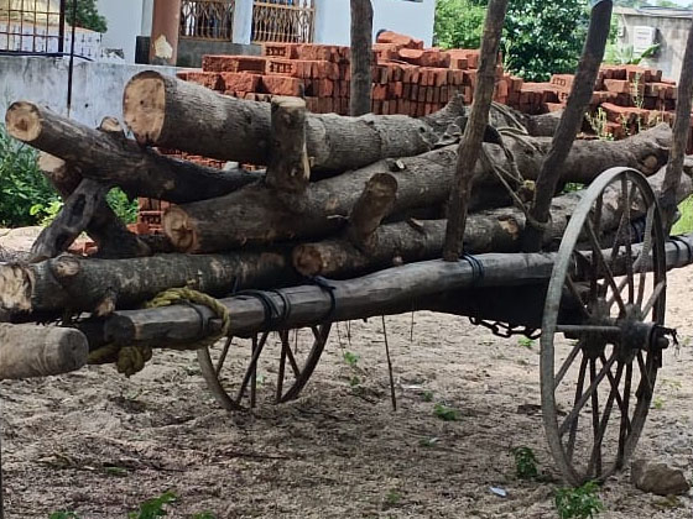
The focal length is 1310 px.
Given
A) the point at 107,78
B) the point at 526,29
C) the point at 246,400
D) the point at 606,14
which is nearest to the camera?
the point at 606,14

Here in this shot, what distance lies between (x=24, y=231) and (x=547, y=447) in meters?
6.44

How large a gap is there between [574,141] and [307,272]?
207cm

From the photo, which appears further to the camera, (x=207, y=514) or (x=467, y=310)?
(x=467, y=310)

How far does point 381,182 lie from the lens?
4.59 metres

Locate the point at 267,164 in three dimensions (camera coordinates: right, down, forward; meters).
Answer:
(-0.27, -0.33, 4.57)

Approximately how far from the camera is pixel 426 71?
10.4m

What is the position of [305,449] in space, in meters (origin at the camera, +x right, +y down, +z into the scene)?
(-0.19, 0.87, 5.99)

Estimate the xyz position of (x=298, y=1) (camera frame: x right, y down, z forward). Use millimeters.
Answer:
(-776, -4204, 21339)

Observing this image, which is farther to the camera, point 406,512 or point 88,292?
point 406,512

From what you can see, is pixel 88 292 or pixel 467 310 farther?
pixel 467 310

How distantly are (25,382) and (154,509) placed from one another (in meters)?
2.55

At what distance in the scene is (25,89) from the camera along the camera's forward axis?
41.8 ft

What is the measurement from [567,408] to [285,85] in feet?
11.3

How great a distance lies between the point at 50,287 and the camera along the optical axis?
370 cm

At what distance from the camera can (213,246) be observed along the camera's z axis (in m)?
4.36

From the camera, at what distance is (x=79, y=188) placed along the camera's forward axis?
4104 millimetres

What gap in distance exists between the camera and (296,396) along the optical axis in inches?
267

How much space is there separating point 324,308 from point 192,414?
218 centimetres

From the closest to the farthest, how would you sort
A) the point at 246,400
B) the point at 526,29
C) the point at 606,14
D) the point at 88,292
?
1. the point at 88,292
2. the point at 606,14
3. the point at 246,400
4. the point at 526,29

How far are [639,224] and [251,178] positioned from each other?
248 cm

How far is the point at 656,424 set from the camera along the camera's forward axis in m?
7.00

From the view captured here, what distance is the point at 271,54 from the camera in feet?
37.0
